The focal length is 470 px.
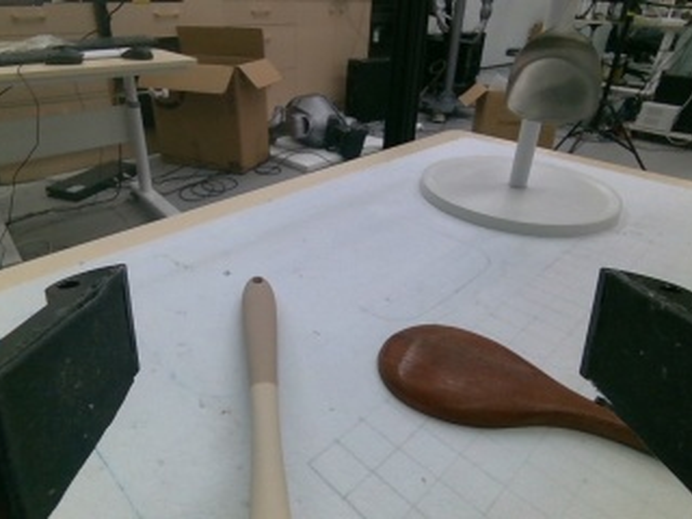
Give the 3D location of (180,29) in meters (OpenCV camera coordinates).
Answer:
(-0.848, -1.179, 2.333)

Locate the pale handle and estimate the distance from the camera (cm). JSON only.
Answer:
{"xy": [262, 390], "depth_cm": 22.7}

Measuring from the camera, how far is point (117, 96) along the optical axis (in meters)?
2.058

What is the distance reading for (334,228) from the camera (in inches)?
17.63

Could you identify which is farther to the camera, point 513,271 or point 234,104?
point 234,104

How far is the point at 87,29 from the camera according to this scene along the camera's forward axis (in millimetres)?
2025

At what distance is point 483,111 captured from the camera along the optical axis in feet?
8.801

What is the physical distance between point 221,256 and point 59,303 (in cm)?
32.4

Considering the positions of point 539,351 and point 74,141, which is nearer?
point 539,351

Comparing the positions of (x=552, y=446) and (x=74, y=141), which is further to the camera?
(x=74, y=141)

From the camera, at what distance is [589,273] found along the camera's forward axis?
1.307ft

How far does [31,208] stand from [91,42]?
2.603 ft

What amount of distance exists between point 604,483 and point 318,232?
28.9 centimetres

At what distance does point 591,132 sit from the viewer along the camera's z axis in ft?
10.483

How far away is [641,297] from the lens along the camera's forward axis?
8.2 centimetres

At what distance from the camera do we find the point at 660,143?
10.580 feet

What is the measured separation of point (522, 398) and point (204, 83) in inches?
84.81

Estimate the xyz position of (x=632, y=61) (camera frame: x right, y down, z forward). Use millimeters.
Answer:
(2435, -1692, 4167)
